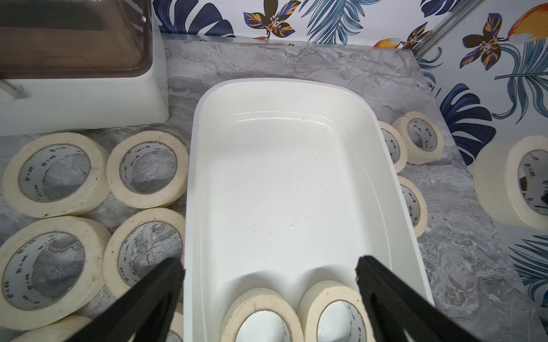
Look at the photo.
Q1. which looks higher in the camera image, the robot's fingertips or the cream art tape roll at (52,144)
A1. the cream art tape roll at (52,144)

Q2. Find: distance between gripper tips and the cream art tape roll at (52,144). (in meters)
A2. 0.372

